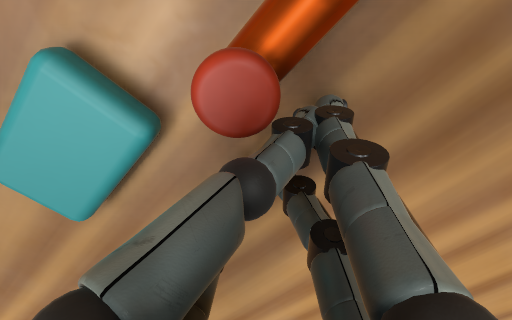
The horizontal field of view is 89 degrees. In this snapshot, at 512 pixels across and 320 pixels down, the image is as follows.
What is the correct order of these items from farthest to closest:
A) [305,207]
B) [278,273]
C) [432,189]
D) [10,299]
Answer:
[10,299]
[278,273]
[432,189]
[305,207]

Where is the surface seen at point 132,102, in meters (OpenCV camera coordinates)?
(-0.060, -0.028, 0.127)

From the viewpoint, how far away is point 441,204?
172 mm

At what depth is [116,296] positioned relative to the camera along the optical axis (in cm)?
4.3

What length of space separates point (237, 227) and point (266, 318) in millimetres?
234

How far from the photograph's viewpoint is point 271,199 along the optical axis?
0.249 ft

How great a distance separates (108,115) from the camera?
120 millimetres

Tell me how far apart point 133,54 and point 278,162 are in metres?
0.095

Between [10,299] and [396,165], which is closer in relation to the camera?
[396,165]

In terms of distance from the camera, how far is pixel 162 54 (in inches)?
4.95

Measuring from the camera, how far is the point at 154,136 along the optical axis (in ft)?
0.435

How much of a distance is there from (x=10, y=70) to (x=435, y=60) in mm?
209

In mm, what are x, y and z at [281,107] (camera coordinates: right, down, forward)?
(14, -28, 139)

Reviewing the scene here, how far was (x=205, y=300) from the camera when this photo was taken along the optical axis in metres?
0.084

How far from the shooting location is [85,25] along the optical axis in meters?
0.120

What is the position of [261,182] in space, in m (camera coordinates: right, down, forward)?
(0.002, 0.006, 0.073)

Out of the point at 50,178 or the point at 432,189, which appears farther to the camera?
the point at 432,189

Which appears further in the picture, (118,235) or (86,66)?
(118,235)

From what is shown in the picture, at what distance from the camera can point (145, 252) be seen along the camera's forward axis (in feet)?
0.162

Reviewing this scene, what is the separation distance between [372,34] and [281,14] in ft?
0.209

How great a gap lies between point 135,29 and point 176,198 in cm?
10.1

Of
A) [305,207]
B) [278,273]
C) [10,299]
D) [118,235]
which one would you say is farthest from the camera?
[10,299]

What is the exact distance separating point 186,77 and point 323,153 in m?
0.081
